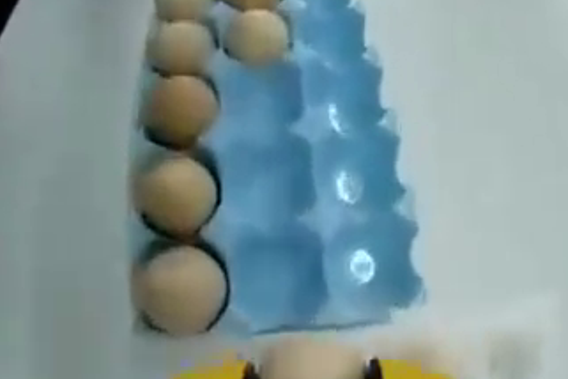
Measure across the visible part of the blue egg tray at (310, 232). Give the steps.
Actual size ≈ 10.5 cm
Edge pixels: (200, 159), (399, 141)
Size in the image = √((399 - 200)² + (159 - 141)²) = 200 px
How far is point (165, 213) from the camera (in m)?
0.161
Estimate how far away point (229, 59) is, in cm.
20.2
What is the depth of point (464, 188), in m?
0.224
